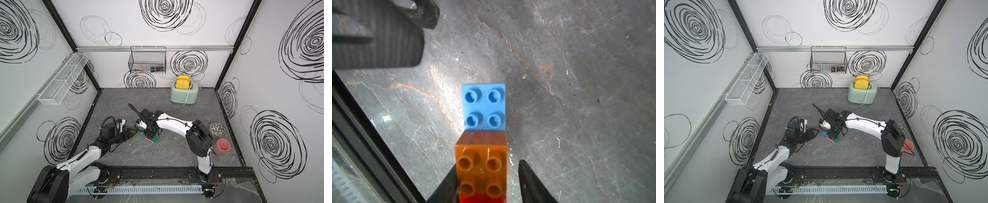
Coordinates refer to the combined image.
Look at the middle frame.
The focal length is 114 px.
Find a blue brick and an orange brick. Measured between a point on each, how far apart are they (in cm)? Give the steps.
Blue brick: at (483, 107), depth ≈ 8.2 cm
Orange brick: at (480, 157), depth ≈ 6.9 cm
Difference in the image plane ≈ 2.8 cm
Depth difference = 8.2 - 6.9 = 1.3 cm
Distance = √(difference in the image plane² + depth difference²) = √(2.8² + 1.3²) = 3.1 cm
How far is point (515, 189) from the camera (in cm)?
18.4
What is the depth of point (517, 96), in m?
0.155
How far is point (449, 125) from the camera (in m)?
0.172
